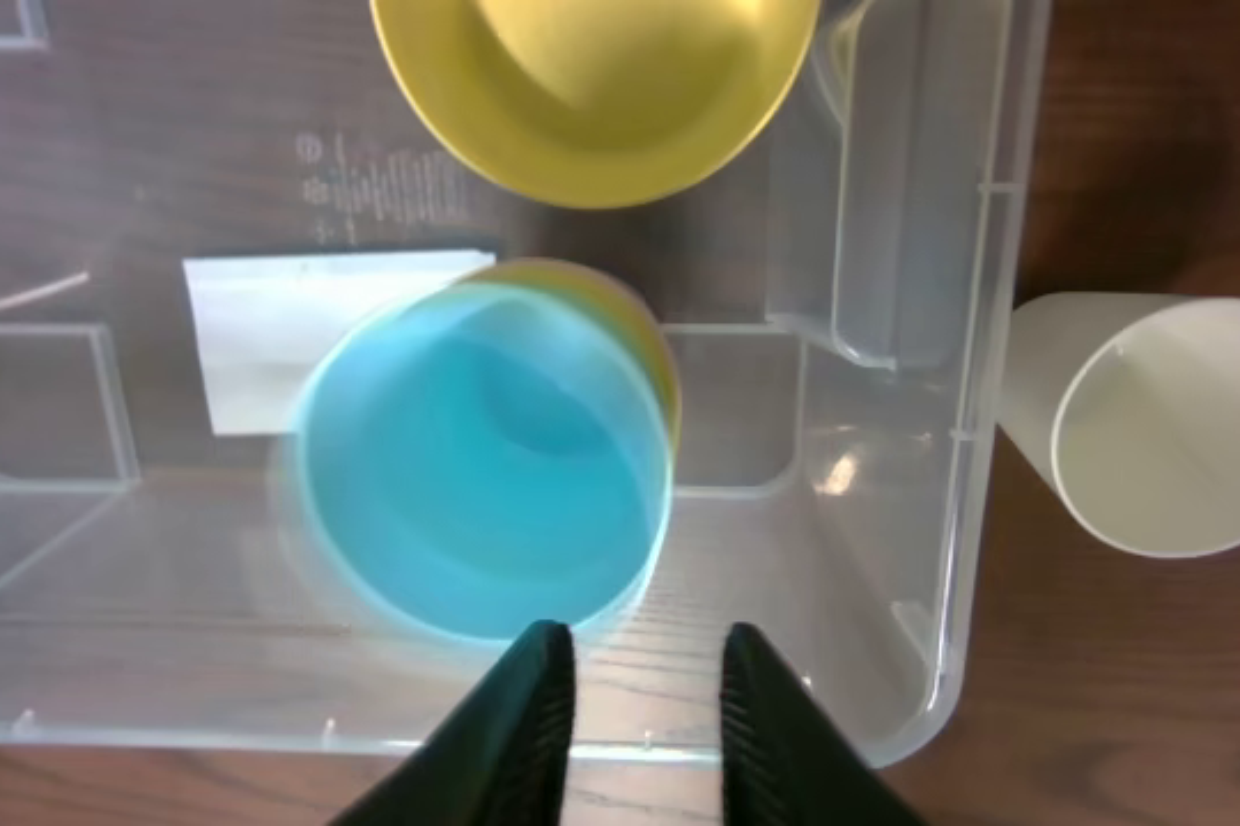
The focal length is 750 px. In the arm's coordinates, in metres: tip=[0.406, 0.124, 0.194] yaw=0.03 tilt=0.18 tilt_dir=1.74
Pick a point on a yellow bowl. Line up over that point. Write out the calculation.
Yellow bowl: pixel (595, 99)
Going straight down, the gripper lands at: (655, 371)
Offset right in the image ≈ -0.019 m
Offset up in the image ≈ 0.096 m
Image right, in the arm's axes = (cos(yaw), sin(yaw)) = (cos(0.03), sin(0.03)) = (1.000, 0.030)
Image up, in the arm's axes = (-sin(yaw), cos(yaw)) = (-0.030, 1.000)
Move = offset right · image right + offset up · image up = -0.019 · (1.000, 0.030) + 0.096 · (-0.030, 1.000) = (-0.022, 0.095) m
Goal = tip + move = (0.406, 0.124) + (-0.022, 0.095) = (0.384, 0.219) m
Distance to move = √((-0.022)² + 0.095²) = 0.098 m
Lined up to begin with (within 0.02 m)? 0.098 ≥ 0.02, so no
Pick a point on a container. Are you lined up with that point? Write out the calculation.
Container: pixel (148, 136)
Going straight down, the gripper lands at: (655, 371)
Offset right in the image ≈ -0.187 m
Offset up in the image ≈ 0.088 m
Image right, in the arm's axes = (cos(yaw), sin(yaw)) = (cos(0.03), sin(0.03)) = (1.000, 0.030)
Image up, in the arm's axes = (-sin(yaw), cos(yaw)) = (-0.030, 1.000)
Move = offset right · image right + offset up · image up = -0.187 · (1.000, 0.030) + 0.088 · (-0.030, 1.000) = (-0.190, 0.082) m
Goal = tip + move = (0.406, 0.124) + (-0.190, 0.082) = (0.216, 0.206) m
Distance to move = √((-0.190)² + 0.082²) = 0.207 m
Lined up (within 0.02 m)? 0.207 ≥ 0.02, so no
